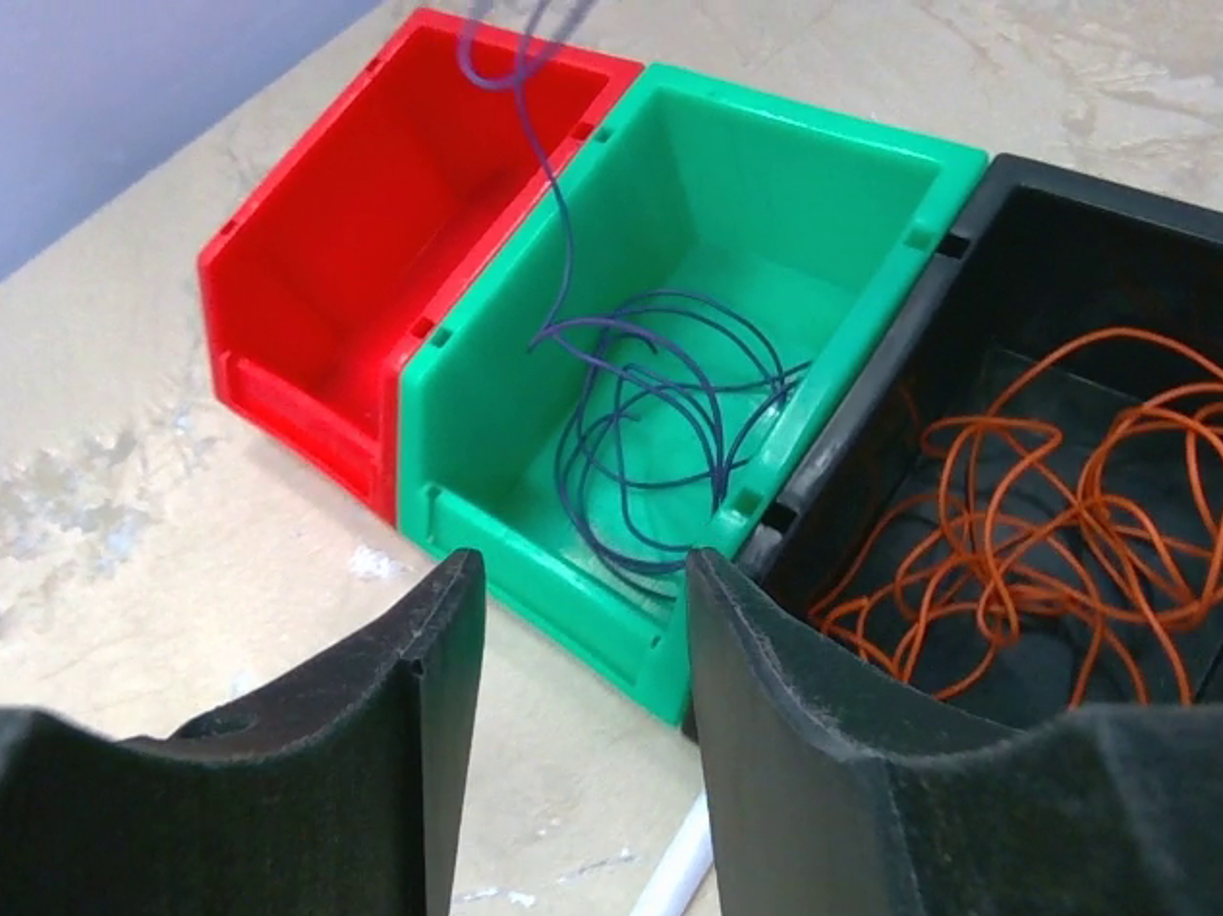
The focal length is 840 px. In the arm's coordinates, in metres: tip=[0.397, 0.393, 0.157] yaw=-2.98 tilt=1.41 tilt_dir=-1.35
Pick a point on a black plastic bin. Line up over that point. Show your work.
Black plastic bin: pixel (1073, 256)
Spot straight below the gripper: (718, 727)
Offset right in the picture ≈ 0.118 m
Offset up in the picture ≈ 0.106 m
Picture right, in the arm's axes = (cos(yaw), sin(yaw)) = (cos(-2.98), sin(-2.98)) = (-0.987, -0.161)
Picture up, in the arm's axes = (-sin(yaw), cos(yaw)) = (0.161, -0.987)
Move = offset right × picture right + offset up × picture up = 0.118 × (-0.987, -0.161) + 0.106 × (0.161, -0.987) = (-0.099, -0.124) m
Goal = tip + move = (0.397, 0.393) + (-0.099, -0.124) = (0.298, 0.269) m
Distance to move = √((-0.099)² + (-0.124)²) = 0.159 m
Lined up to begin with (within 0.02 m)? 0.159 ≥ 0.02, so no
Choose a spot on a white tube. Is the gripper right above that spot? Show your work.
White tube: pixel (686, 860)
Spot straight below the gripper: (718, 727)
Offset right in the picture ≈ -0.012 m
Offset up in the picture ≈ -0.040 m
Picture right, in the arm's axes = (cos(yaw), sin(yaw)) = (cos(-2.98), sin(-2.98)) = (-0.987, -0.161)
Picture up, in the arm's axes = (-sin(yaw), cos(yaw)) = (0.161, -0.987)
Move = offset right × picture right + offset up × picture up = -0.012 × (-0.987, -0.161) + (-0.040) × (0.161, -0.987) = (0.005, 0.041) m
Goal = tip + move = (0.397, 0.393) + (0.005, 0.041) = (0.402, 0.434) m
Distance to move = √(0.005² + 0.041²) = 0.041 m
Lined up (within 0.02 m)? 0.041 ≥ 0.02, so no
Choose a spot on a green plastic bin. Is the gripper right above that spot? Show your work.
Green plastic bin: pixel (760, 201)
Spot straight below the gripper: (718, 727)
Offset right in the picture ≈ 0.035 m
Offset up in the picture ≈ 0.172 m
Picture right, in the arm's axes = (cos(yaw), sin(yaw)) = (cos(-2.98), sin(-2.98)) = (-0.987, -0.161)
Picture up, in the arm's axes = (-sin(yaw), cos(yaw)) = (0.161, -0.987)
Move = offset right × picture right + offset up × picture up = 0.035 × (-0.987, -0.161) + 0.172 × (0.161, -0.987) = (-0.007, -0.175) m
Goal = tip + move = (0.397, 0.393) + (-0.007, -0.175) = (0.390, 0.218) m
Distance to move = √((-0.007)² + (-0.175)²) = 0.175 m
Lined up (within 0.02 m)? 0.175 ≥ 0.02, so no
